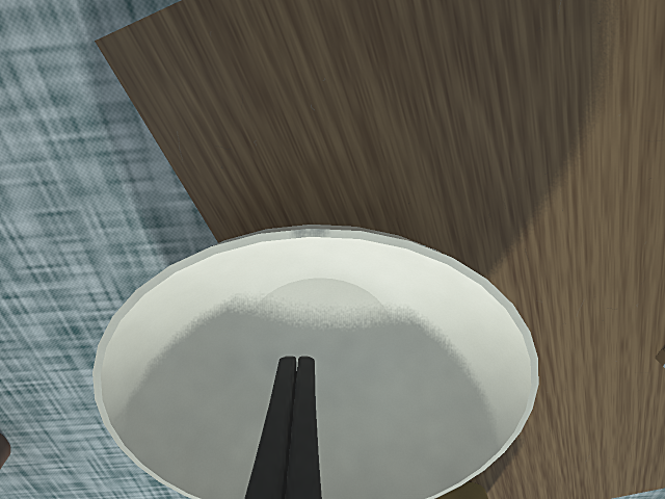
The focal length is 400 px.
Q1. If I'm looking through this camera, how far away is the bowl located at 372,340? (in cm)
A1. Roughly 21.8 centimetres.

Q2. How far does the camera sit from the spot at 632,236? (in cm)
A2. Roughly 19.3 centimetres.

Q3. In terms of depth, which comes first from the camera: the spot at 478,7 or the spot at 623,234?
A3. The spot at 478,7 sits closer.

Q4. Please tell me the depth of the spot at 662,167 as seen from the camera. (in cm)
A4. Looks like 17.4 centimetres.

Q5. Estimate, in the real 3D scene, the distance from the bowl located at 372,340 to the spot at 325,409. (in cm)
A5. Around 5.8 centimetres, point to point.

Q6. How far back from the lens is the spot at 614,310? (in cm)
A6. 21.7 centimetres or so.

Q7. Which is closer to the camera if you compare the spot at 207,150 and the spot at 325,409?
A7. It looks like the spot at 207,150 is nearer.

